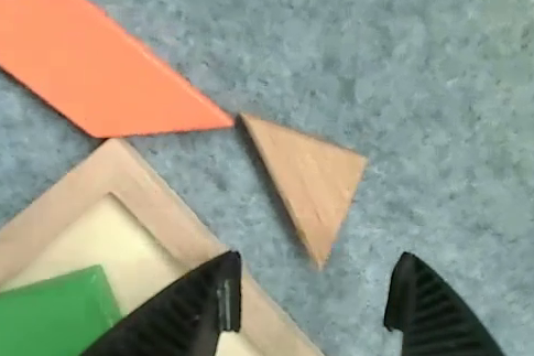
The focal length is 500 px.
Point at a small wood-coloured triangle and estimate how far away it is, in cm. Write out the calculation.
Pixel: (311, 179)
Opposite edges: (278, 192), (355, 153)
Size in pixels = sqrt((355 - 278)**2 + (192 - 153)**2) = 86 px
Actual size ~ 2.4 cm
Distance from the camera = focal length * actual size / size in pixels = 500 * 2.4 / 86 = 14.0 cm
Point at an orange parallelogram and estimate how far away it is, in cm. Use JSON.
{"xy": [75, 57], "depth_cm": 11.9}
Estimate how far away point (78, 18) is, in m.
0.119
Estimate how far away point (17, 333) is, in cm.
12.7
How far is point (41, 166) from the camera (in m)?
0.131
